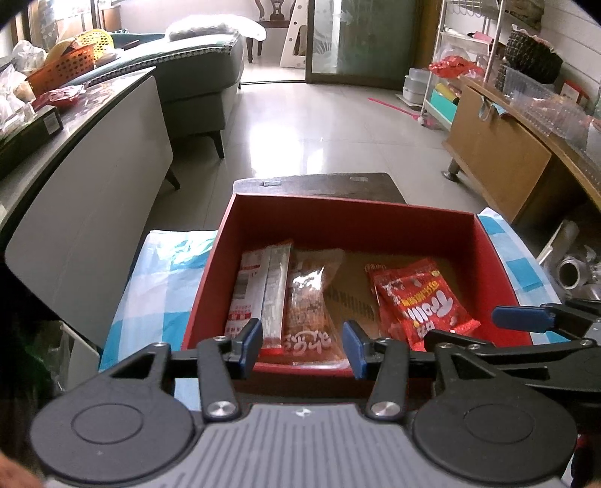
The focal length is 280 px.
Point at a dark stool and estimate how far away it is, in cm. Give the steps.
Location: (319, 184)
Edge pixels: (234, 183), (398, 188)
Apparent size = sqrt((398 - 234)^2 + (188 - 183)^2) = 164 px
True size ≈ 27.7 cm
Distance = focal length * true size / apparent size = 280 * 27.7 / 164 = 47.3 cm
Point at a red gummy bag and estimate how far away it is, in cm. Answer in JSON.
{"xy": [421, 300], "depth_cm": 25.8}
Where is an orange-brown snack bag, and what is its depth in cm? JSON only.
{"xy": [308, 300], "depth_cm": 25.2}
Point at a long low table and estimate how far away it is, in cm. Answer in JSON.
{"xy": [94, 124], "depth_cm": 32.9}
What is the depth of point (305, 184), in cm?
44.5
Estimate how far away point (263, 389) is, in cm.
20.3
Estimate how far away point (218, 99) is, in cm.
72.0
